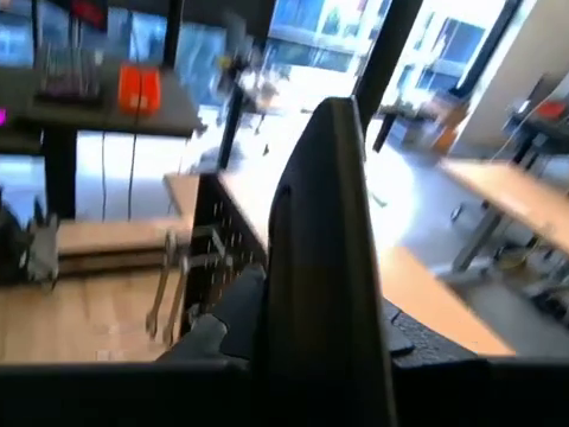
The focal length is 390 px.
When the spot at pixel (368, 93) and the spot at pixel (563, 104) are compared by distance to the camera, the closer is the spot at pixel (368, 93).
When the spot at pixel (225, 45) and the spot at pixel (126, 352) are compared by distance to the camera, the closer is the spot at pixel (126, 352).
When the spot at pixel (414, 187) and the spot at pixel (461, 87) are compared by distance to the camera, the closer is the spot at pixel (414, 187).
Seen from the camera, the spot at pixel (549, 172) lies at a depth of 275 cm.
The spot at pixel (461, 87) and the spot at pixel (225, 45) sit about 276 cm from each other.
